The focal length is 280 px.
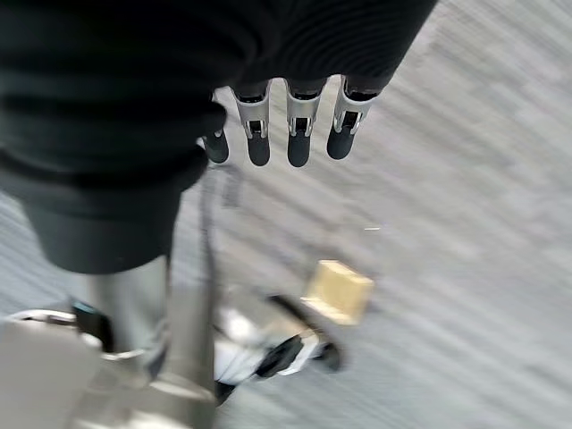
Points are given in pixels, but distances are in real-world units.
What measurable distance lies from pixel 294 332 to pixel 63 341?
13.93 inches

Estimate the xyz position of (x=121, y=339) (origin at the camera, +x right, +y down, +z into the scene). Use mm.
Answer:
(-35, 26, 66)

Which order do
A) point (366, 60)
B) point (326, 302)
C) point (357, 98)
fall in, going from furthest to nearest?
point (326, 302)
point (357, 98)
point (366, 60)

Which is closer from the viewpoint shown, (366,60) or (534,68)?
(366,60)

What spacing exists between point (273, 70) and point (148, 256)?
59mm

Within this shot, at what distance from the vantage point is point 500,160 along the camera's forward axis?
0.613 metres

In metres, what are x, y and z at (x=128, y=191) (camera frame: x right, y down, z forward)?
(-0.025, -0.006, 0.050)

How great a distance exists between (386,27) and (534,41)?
88.8 centimetres

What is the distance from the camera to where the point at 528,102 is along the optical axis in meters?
0.617

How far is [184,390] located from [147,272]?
0.741ft

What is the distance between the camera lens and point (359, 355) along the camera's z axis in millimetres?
592

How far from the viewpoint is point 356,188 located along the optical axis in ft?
1.969

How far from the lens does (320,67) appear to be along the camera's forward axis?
76mm

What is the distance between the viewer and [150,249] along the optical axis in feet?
0.197

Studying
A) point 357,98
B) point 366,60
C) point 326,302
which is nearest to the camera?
point 366,60

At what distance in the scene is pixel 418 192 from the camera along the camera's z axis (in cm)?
61.0

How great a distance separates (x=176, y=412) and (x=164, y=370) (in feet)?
0.119

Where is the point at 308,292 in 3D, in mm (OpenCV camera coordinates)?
(75, 133, 576)

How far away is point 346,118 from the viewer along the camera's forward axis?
0.149 metres

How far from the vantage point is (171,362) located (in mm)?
259

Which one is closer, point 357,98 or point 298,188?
point 357,98
